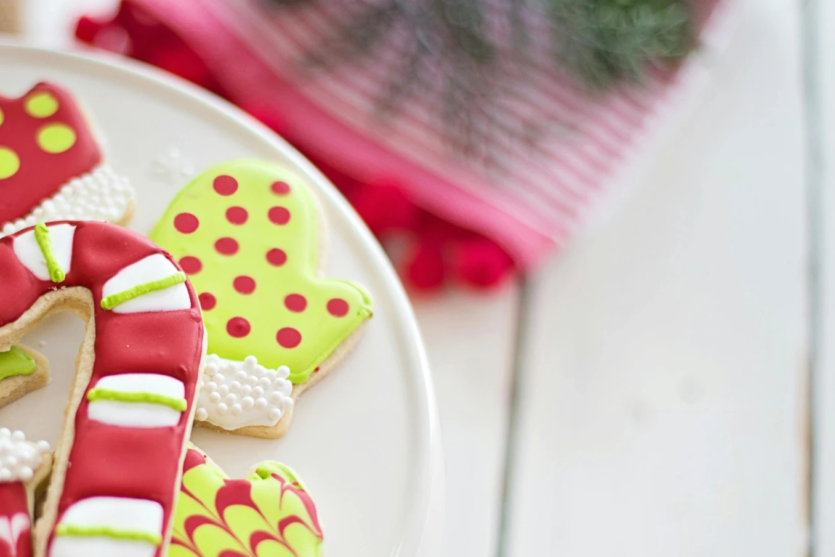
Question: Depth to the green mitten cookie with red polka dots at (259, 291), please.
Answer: 43.3cm.

